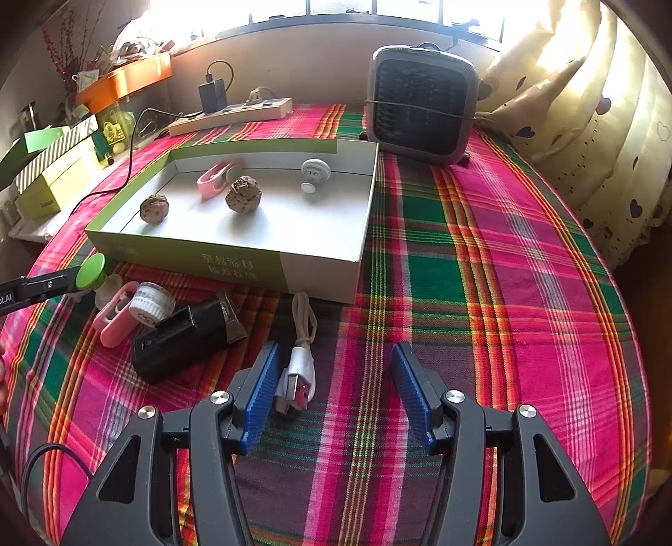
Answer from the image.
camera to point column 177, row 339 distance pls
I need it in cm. Approx. 10.7 cm.
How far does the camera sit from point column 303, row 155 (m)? Approx. 0.222 m.
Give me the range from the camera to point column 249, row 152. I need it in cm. Approx. 22.7 cm.
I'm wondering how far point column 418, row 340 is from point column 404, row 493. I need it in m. Approx. 0.080 m.
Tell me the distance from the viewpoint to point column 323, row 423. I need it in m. Approx. 0.105 m.
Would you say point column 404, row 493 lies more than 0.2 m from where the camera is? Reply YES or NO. NO.
